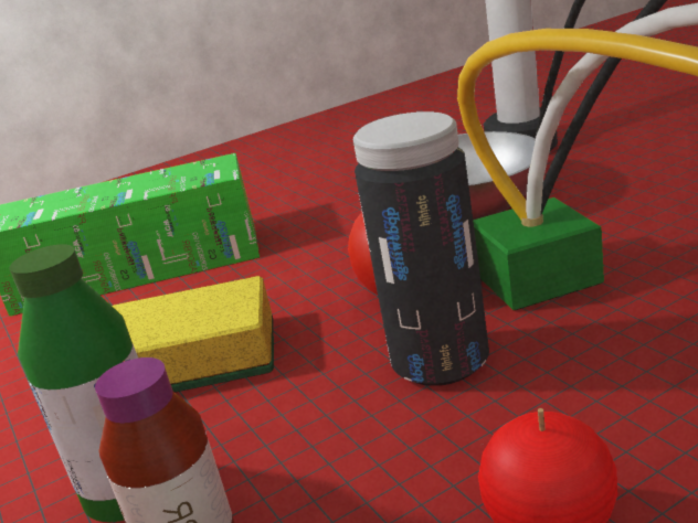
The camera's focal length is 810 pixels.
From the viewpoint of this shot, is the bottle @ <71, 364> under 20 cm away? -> No
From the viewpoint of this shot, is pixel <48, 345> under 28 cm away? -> No
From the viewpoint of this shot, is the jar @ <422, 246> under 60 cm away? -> Yes
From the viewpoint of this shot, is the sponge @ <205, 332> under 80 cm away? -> Yes
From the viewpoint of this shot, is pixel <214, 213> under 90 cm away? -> Yes
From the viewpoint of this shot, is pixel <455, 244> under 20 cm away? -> No
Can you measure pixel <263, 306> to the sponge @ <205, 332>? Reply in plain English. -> Straight-line distance, pixel <263, 306> to the sponge @ <205, 332>: 4.6 cm.
